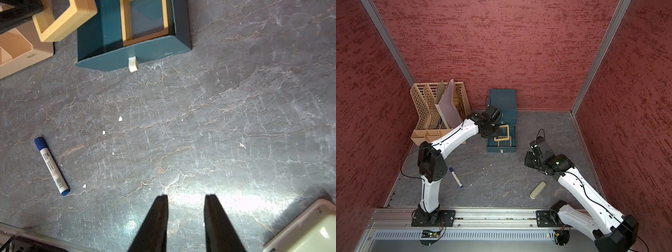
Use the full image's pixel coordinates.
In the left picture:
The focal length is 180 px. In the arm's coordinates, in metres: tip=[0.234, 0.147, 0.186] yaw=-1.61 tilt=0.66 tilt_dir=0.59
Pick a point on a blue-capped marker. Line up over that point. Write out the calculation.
Blue-capped marker: at (51, 166)
Spot straight below the gripper: (235, 149)
Gap right in the picture ~ -0.389 m
Gap up in the picture ~ -0.064 m
Picture right, in the arm's axes = (cos(yaw), sin(yaw)) = (cos(-1.61), sin(-1.61)) = (-0.039, -0.999)
Picture up, in the arm's axes = (-sin(yaw), cos(yaw)) = (0.999, -0.039)
Move = gap right * picture right + gap up * picture up = -0.389 * (-0.039, -0.999) + (-0.064) * (0.999, -0.039) = (-0.049, 0.391) m
New position = tip + move = (0.234, 0.147) + (-0.049, 0.391) = (0.185, 0.538) m
Distance to move = sqrt((-0.049)**2 + 0.391**2) = 0.394 m
Already lined up (within 0.02 m)? 0.394 >= 0.02, so no
